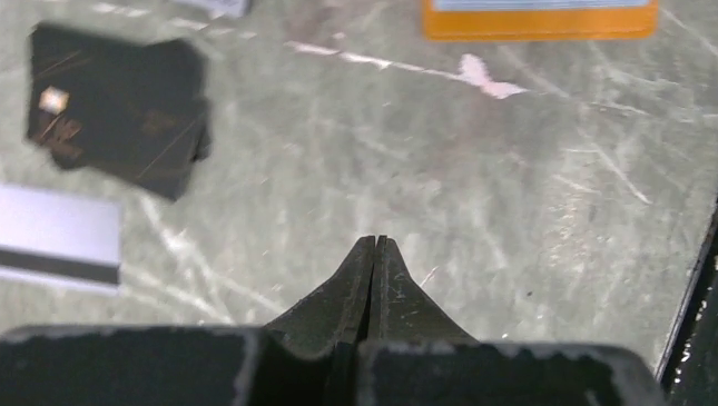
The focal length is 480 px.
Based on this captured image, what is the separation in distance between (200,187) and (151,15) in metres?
0.087

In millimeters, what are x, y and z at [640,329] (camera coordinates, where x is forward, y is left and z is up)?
(236, -145, -66)

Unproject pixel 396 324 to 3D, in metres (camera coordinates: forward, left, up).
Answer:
(0.080, -0.006, -0.020)

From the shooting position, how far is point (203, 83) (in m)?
0.243

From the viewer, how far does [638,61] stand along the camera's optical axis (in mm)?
209

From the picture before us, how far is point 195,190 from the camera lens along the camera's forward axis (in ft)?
0.843

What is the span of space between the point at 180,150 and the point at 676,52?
0.240 metres

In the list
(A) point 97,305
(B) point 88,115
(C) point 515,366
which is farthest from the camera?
(A) point 97,305

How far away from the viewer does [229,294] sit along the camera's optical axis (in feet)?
0.878

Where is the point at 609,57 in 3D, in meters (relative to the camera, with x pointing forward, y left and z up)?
(0.210, -0.115, 0.067)

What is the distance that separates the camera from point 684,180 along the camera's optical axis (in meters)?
0.217

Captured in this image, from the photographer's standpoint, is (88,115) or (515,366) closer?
(515,366)

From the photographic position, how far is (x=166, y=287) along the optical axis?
27.3cm

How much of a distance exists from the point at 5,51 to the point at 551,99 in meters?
0.275

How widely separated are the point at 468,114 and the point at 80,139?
19.5 centimetres

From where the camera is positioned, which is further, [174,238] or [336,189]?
[174,238]

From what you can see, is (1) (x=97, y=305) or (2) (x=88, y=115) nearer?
(2) (x=88, y=115)

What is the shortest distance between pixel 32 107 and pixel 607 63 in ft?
0.930

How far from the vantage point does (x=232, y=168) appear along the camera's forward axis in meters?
0.251

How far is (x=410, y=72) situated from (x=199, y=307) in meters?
0.169

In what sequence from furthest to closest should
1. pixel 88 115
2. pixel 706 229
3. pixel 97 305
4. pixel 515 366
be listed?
1. pixel 97 305
2. pixel 88 115
3. pixel 706 229
4. pixel 515 366

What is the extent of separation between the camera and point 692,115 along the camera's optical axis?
0.688 ft

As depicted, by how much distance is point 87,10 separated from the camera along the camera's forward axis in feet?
0.803
